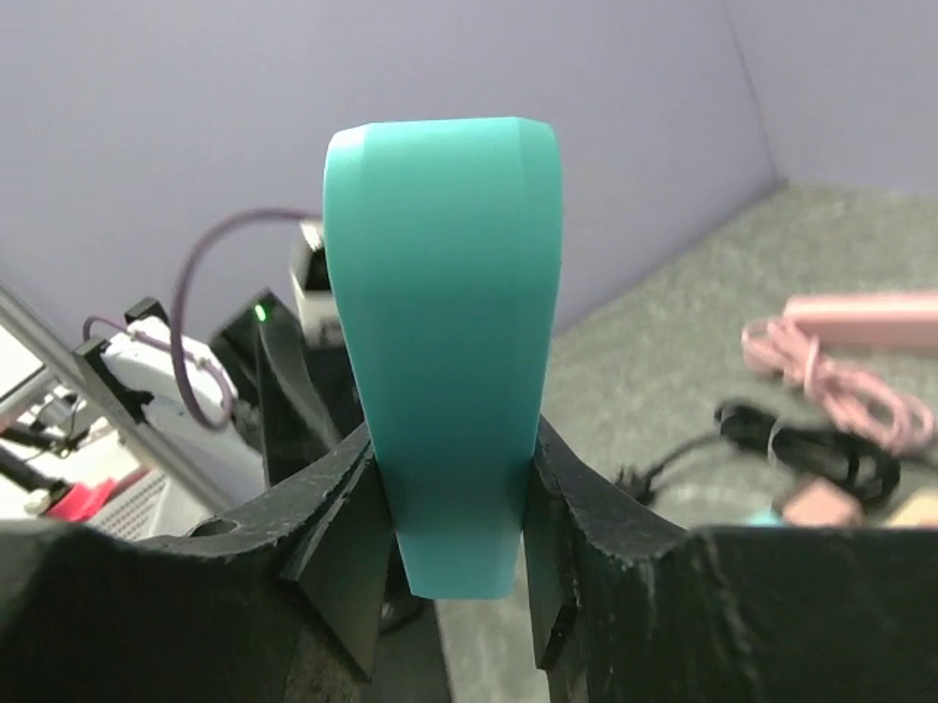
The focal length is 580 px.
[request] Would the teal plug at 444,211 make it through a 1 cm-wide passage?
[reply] no
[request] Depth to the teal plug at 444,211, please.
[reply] 7.6 cm
